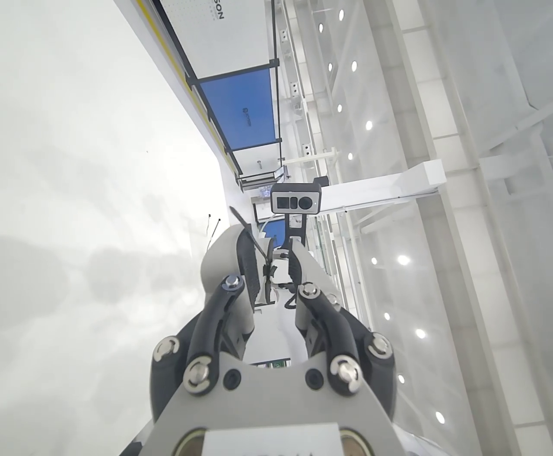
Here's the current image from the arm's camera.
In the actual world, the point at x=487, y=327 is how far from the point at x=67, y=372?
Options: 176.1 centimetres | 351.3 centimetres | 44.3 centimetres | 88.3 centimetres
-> 351.3 centimetres
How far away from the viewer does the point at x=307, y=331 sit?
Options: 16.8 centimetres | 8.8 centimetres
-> 8.8 centimetres
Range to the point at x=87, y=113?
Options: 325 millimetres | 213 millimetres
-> 213 millimetres
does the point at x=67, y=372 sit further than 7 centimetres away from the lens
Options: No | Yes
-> Yes
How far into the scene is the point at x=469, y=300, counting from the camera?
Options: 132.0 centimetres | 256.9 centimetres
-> 256.9 centimetres
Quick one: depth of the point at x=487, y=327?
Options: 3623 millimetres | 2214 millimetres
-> 2214 millimetres
